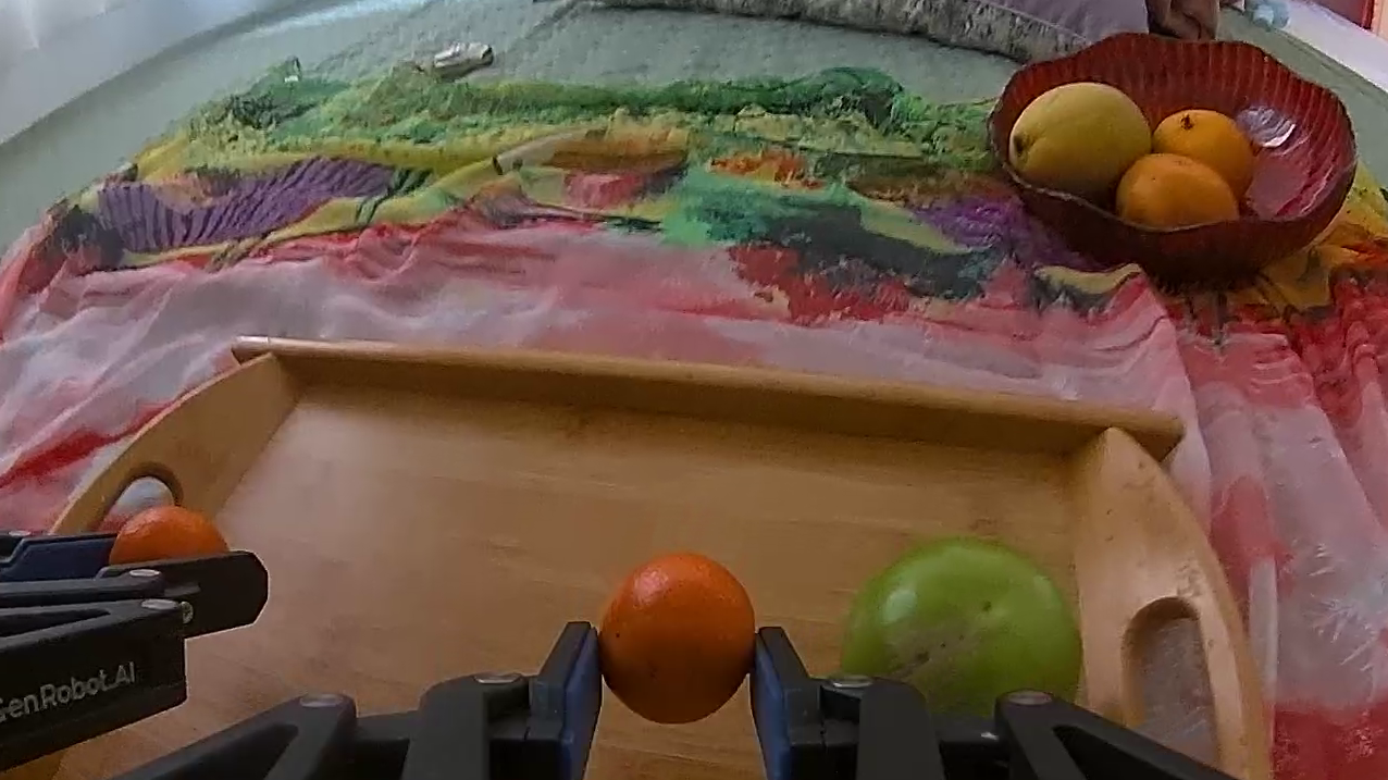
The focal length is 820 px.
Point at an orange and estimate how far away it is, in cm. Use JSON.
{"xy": [676, 628], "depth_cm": 13.7}
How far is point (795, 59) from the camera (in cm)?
64.0
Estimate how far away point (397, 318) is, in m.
0.36
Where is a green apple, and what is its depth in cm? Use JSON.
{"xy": [959, 618], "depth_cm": 16.1}
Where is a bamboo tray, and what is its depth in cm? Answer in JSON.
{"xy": [434, 510], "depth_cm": 26.6}
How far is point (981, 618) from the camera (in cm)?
15.9
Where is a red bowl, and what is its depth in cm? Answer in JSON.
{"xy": [1304, 141], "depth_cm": 32.7}
